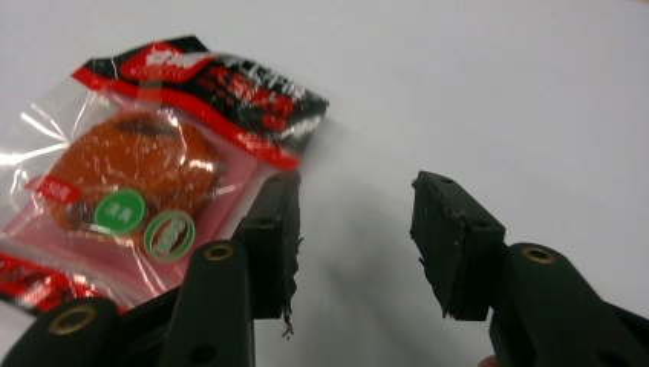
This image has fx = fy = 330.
How much extra distance from the camera does the spot at pixel [415, 55] have compared with the spot at pixel [35, 295]? Use cm. -> The spot at pixel [415, 55] is 10.3 centimeters farther back.
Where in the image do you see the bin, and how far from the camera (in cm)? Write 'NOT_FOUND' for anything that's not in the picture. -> NOT_FOUND
How far from the spot at pixel [369, 112] is the spot at pixel [19, 71]? Use cm. -> I get 19.2 centimeters.
